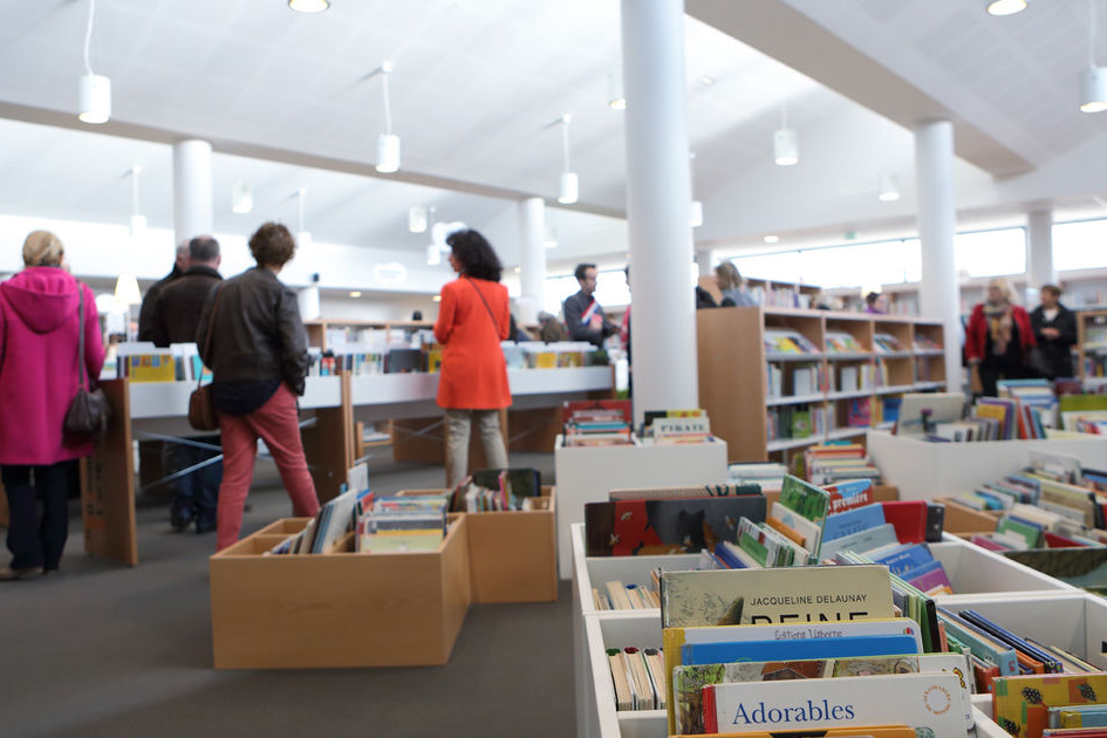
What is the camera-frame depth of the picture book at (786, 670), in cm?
89.4
